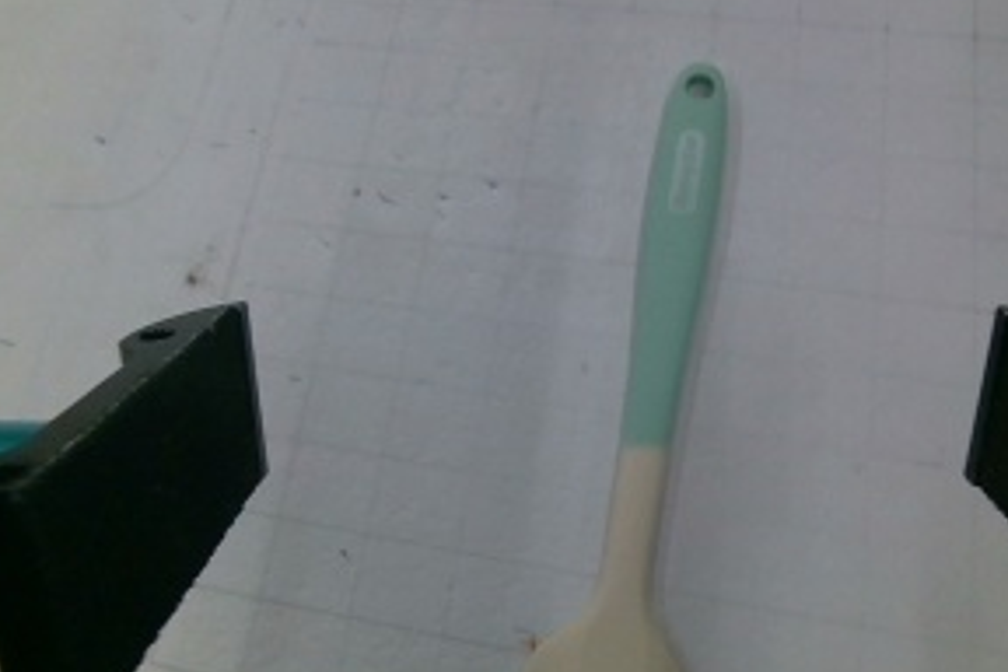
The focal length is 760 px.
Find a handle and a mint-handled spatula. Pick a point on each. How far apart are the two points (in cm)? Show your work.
Handle: at (684, 180), depth ≈ 20.6 cm
Mint-handled spatula: at (603, 670), depth ≈ 17.6 cm
Offset across the image ≈ 12.1 cm
Depth offset = 20.6 - 17.6 = 3.0 cm
Distance = √(offset across the image² + depth offset²) = √(12.1² + 3.0²) = 12.5 cm
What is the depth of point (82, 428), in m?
0.064
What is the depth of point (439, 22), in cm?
23.1
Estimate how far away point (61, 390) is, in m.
0.210
